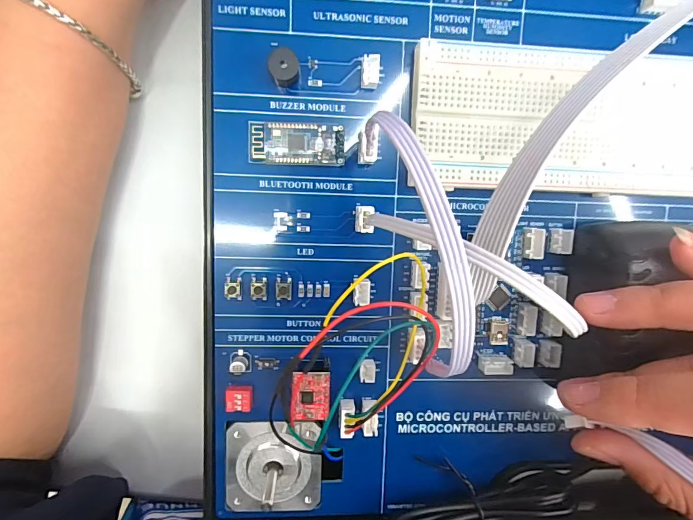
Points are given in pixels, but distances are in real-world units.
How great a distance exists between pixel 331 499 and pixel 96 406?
0.424 feet

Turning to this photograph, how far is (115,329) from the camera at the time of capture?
20.6 centimetres

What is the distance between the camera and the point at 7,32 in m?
0.132

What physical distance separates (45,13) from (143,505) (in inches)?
8.69

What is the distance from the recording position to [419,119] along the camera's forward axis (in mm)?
156

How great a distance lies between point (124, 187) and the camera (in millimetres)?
196

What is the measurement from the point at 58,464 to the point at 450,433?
0.201 m

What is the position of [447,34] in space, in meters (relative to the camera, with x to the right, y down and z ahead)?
(0.040, -0.090, 0.161)

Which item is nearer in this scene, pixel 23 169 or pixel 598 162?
pixel 23 169

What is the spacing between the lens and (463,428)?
184 millimetres

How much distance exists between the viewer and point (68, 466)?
0.690 feet

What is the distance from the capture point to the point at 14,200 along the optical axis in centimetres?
14.1

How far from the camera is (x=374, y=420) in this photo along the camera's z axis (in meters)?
0.176

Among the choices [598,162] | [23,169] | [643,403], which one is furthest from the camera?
[598,162]

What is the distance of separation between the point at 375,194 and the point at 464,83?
54 mm

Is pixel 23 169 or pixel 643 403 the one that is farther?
pixel 23 169

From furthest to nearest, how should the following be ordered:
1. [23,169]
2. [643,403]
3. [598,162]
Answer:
[598,162] → [23,169] → [643,403]

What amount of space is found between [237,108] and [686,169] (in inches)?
7.29

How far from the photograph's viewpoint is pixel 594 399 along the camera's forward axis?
0.425 ft

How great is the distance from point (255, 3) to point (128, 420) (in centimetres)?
20.6

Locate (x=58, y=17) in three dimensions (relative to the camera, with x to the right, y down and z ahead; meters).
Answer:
(-0.096, -0.081, 0.135)

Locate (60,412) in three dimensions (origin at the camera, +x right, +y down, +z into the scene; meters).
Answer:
(-0.131, 0.070, 0.184)

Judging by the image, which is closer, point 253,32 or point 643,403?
point 643,403
